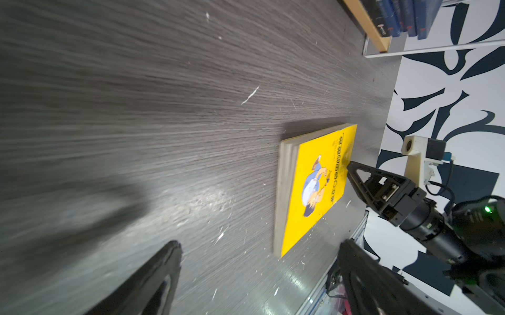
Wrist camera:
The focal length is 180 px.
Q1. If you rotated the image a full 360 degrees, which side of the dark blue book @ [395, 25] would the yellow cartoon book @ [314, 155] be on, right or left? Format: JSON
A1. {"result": "left"}

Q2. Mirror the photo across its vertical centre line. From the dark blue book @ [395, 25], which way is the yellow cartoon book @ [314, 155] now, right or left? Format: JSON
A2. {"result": "right"}

